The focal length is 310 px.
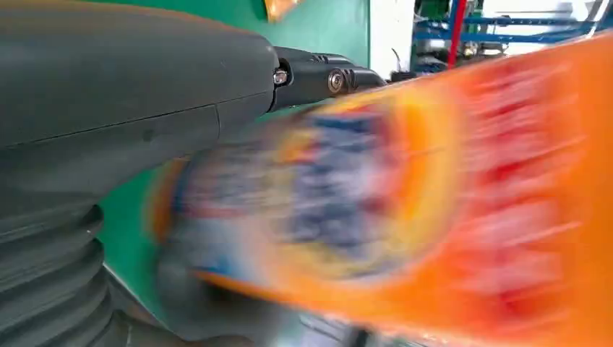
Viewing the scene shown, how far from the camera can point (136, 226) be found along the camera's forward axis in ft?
1.005

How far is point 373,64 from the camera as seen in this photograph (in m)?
0.799
